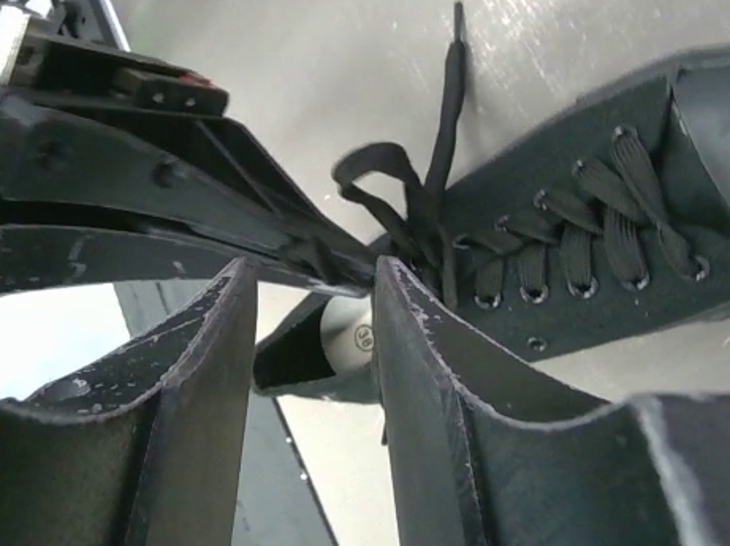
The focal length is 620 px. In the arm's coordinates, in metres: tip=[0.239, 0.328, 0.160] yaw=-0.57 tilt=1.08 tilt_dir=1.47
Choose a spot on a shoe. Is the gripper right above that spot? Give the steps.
Shoe: pixel (673, 201)
Going straight down, the gripper lands at: (477, 252)
Offset right in the image ≈ 0.060 m
Offset up in the image ≈ 0.018 m
Image right, in the arm's axes = (cos(yaw), sin(yaw)) = (cos(-0.57), sin(-0.57)) = (0.842, -0.540)
Image up, in the arm's axes = (-sin(yaw), cos(yaw)) = (0.540, 0.842)
Move = offset right * image right + offset up * image up = 0.060 * (0.842, -0.540) + 0.018 * (0.540, 0.842) = (0.060, -0.017) m
Goal = tip + move = (0.239, 0.328) + (0.060, -0.017) = (0.299, 0.311) m
Distance to move = sqrt(0.060^2 + (-0.017)^2) = 0.062 m
Lined up (within 0.02 m)? 0.062 >= 0.02, so no
